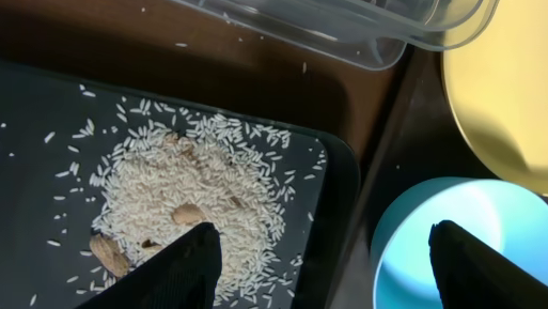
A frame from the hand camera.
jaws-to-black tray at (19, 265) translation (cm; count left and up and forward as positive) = (17.2, -9.0, 6.7)
